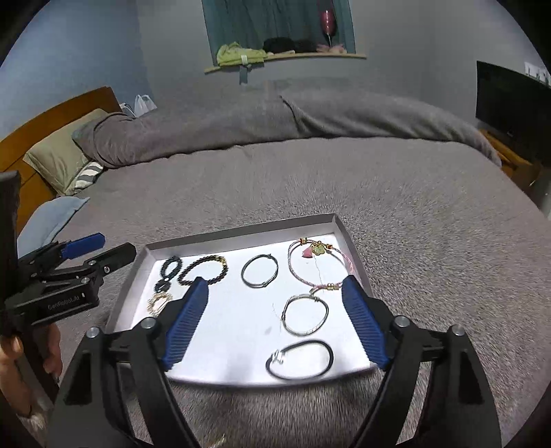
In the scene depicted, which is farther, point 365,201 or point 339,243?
point 365,201

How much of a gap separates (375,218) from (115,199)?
68.9 cm

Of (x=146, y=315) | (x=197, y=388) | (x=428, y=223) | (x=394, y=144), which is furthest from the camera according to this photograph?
(x=394, y=144)

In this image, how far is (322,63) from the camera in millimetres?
1572

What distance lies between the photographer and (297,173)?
433 millimetres

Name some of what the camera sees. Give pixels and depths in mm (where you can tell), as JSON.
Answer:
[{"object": "black band", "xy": [300, 358]}, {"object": "wooden headboard", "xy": [52, 117]}, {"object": "dark beaded bracelet", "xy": [204, 270]}, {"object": "shallow white tray", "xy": [241, 238], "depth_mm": 285}, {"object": "pink cord bracelet", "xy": [319, 264]}]

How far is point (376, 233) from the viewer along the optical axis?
0.889 feet

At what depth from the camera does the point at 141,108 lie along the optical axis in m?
1.48

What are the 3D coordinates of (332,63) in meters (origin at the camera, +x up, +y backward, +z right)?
(1.592, -1.559, 0.581)

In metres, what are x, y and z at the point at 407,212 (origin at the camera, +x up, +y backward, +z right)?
(0.022, -0.289, 0.215)

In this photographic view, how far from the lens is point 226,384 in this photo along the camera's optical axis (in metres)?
0.16

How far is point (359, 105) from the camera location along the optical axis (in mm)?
533

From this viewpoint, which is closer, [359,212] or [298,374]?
[298,374]

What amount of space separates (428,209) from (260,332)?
1.041 feet

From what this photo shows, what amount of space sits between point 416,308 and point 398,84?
7.885ft

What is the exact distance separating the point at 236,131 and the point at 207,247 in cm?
45.9

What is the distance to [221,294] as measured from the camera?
9.56 inches

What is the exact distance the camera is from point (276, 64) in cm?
161.7
